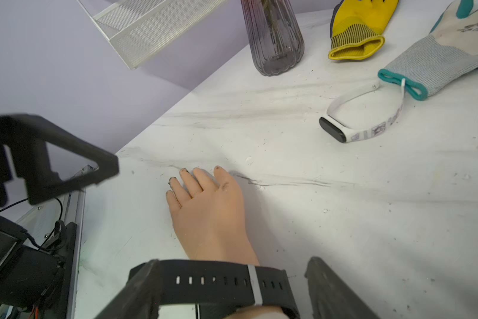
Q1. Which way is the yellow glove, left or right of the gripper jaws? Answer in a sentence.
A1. For the yellow glove, it's right.

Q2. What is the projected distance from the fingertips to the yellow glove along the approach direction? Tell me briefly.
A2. 347 millimetres ahead.

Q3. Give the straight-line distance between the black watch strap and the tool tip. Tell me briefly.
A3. 27 millimetres in a straight line.

